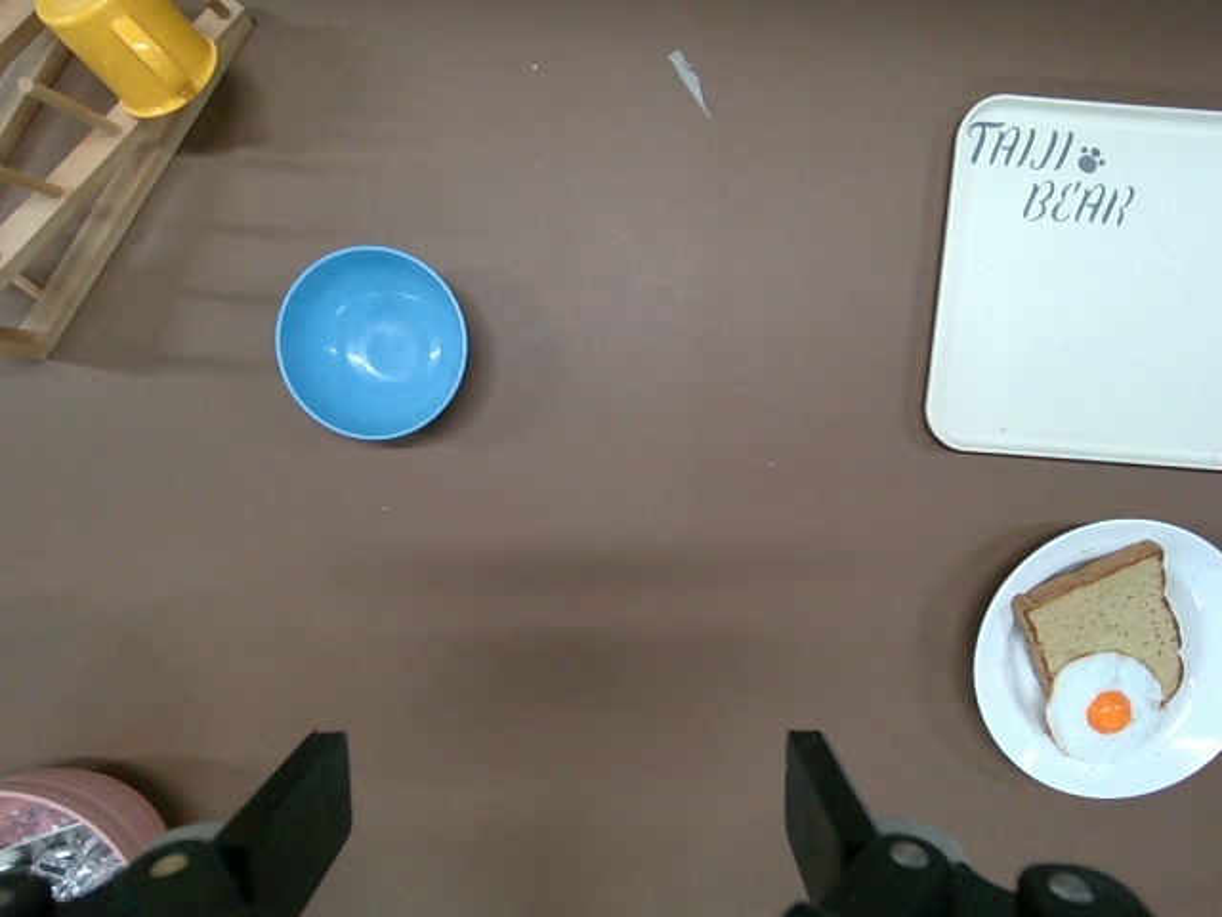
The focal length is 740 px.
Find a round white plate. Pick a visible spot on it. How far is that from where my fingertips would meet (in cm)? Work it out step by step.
Where the fingertips would meet: pixel (570, 747), depth: about 16.4 cm
Round white plate: pixel (1186, 744), depth: about 56.9 cm
Ahead = object depth - fingertip depth = 56.9 - 16.4 = 40.5 cm
Right of the fingertips: about 45.2 cm
Down from the fingertips: about 15.2 cm
Straight-line distance = sqrt(ahead^2 + right^2 + down^2) = sqrt(40.5^2 + 45.2^2 + 15.2^2) = 62.6 cm
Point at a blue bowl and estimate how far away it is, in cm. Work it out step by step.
Location: (371, 329)
Edges: (371, 247), (371, 438)
Apparent size = 438 - 247 = 191 px
Physical size: about 13.7 cm
Depth = focal length * physical size / apparent size = 740 * 13.7 / 191 = 53.1 cm
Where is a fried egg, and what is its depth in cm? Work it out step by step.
Location: (1104, 698)
Edges: (1047, 707), (1158, 707)
Apparent size = 1158 - 1047 = 111 px
Physical size: about 8.3 cm
Depth = focal length * physical size / apparent size = 740 * 8.3 / 111 = 55.3 cm
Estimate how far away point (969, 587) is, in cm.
58.7
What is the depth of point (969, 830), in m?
0.606
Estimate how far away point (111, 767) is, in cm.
60.7
